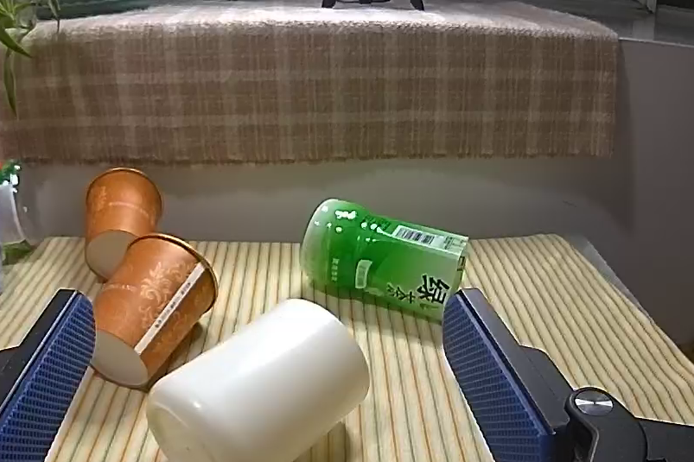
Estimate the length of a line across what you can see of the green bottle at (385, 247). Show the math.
Real span ≈ 6.3 cm
Edge pixels: (369, 301), (394, 219)
Span in pixels = √((394 - 369)² + (301 - 219)²) = 86 px
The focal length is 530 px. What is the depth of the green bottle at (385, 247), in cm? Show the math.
Distance = focal length · real span / span in pixels = 530 · 6.3 / 86 = 38.8 cm
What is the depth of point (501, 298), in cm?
37.9
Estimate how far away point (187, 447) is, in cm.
21.1
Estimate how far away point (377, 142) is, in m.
0.486
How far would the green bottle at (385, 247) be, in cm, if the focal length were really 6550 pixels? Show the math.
Distance = focal length · real span / span in pixels = 6550 · 6.3 / 86 = 479.8 cm
